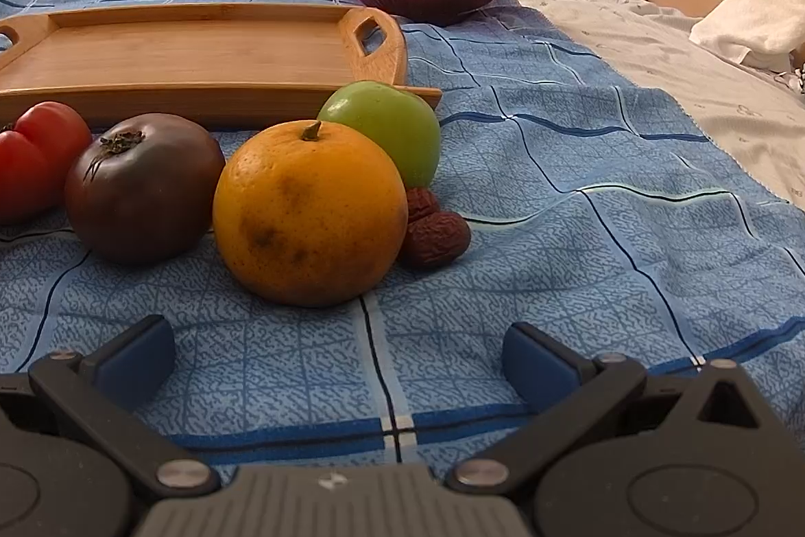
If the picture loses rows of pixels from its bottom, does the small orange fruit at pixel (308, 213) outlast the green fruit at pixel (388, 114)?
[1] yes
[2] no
2

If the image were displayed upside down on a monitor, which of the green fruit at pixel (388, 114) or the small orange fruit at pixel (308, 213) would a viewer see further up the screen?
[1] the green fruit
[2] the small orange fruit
2

